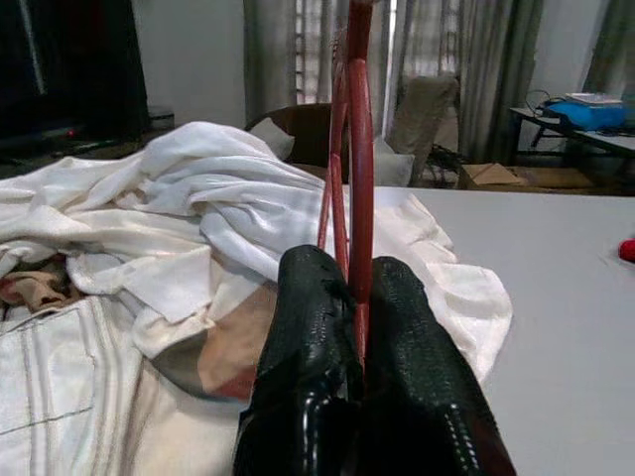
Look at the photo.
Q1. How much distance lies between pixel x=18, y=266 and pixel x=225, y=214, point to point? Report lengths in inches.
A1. 6.4 inches

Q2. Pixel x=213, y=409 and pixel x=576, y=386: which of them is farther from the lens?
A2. Pixel x=576, y=386

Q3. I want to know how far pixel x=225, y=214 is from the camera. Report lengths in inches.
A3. 12.4 inches

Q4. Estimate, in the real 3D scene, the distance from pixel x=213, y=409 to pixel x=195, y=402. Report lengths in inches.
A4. 0.5 inches

